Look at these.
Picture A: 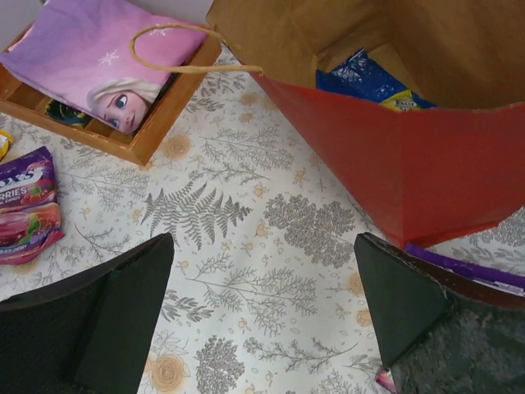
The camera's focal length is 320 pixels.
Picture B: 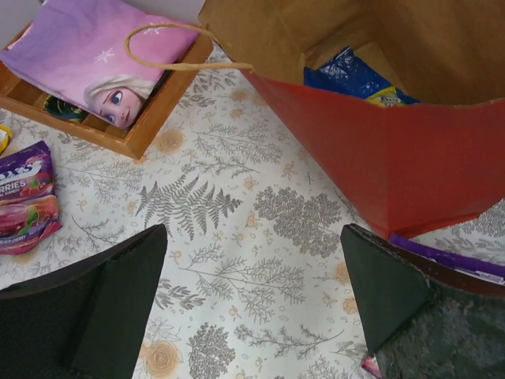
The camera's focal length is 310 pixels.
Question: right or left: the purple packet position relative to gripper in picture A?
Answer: left

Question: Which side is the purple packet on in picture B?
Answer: left

